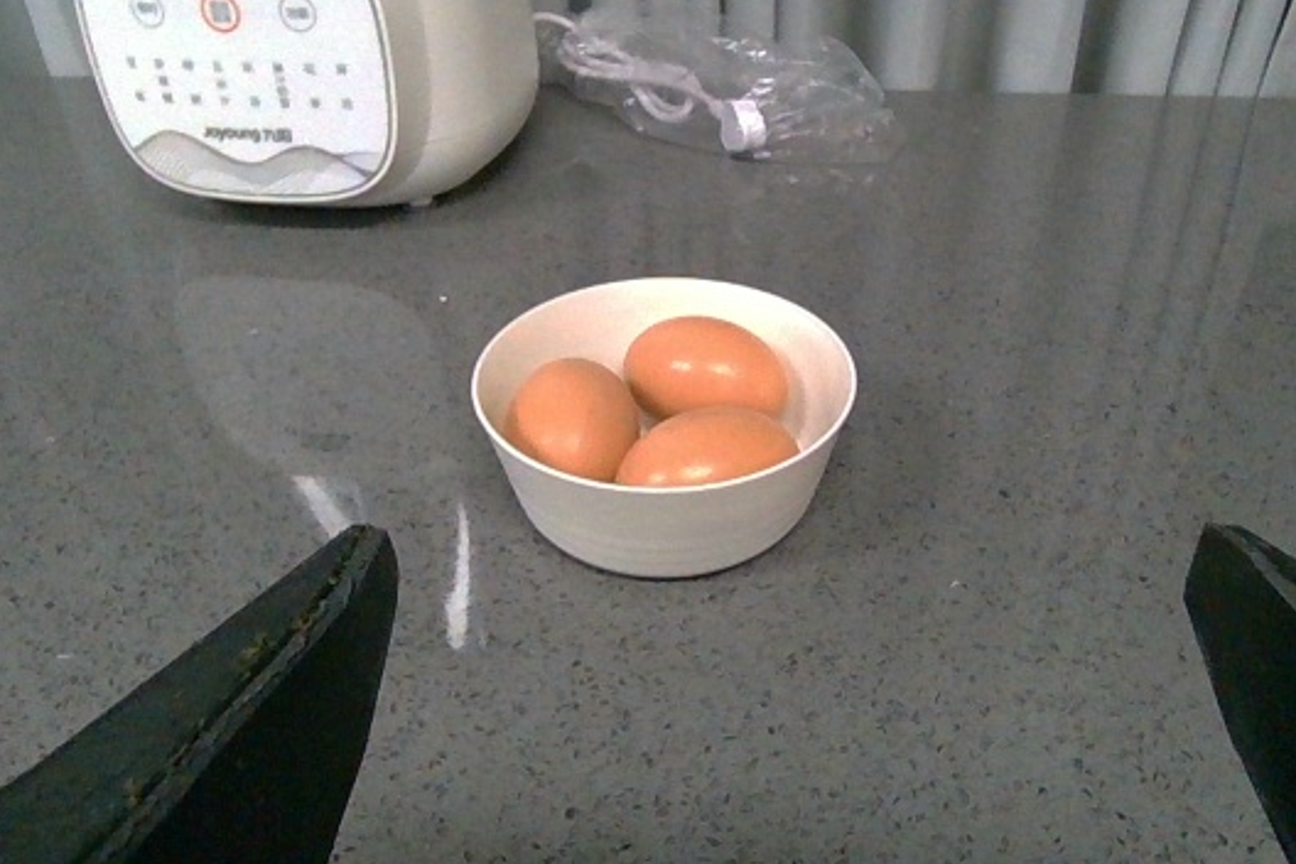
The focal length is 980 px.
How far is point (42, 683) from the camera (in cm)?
25.4
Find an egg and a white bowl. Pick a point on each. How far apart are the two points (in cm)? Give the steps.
Egg: at (705, 445), depth: about 27.6 cm
White bowl: at (619, 528), depth: about 27.1 cm
Difference in the image plane: about 3.3 cm
Depth difference = 27.6 - 27.1 = 0.5 cm
Total distance = sqrt(difference in the image plane^2 + depth difference^2) = sqrt(3.3^2 + 0.5^2) = 3.3 cm
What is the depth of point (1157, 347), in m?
0.41
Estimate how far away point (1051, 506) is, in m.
0.32
